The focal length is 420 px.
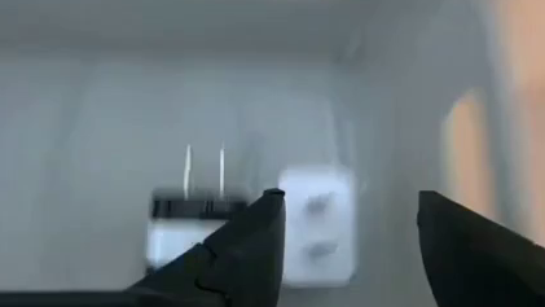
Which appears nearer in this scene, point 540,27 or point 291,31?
point 291,31

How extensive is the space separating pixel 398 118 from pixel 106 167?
124 mm

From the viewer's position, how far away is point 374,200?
18.0cm

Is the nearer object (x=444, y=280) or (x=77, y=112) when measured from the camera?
(x=444, y=280)

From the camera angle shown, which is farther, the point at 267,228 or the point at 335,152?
the point at 335,152

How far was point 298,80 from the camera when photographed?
18.9cm

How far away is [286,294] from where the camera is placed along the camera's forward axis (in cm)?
17.3

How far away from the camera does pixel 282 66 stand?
187 millimetres

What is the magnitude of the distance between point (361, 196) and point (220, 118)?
70 millimetres

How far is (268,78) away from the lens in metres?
0.19

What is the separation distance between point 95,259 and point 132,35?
0.09m

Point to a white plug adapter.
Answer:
[316, 228]

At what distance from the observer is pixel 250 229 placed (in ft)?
0.27

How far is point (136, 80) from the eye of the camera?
0.18 metres

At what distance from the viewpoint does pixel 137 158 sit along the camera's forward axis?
0.588 ft

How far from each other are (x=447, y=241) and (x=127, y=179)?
0.13m

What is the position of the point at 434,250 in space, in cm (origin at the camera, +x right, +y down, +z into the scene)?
(3.5, 2.1, 8.9)

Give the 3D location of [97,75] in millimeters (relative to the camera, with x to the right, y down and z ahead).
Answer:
(-74, -33, 183)
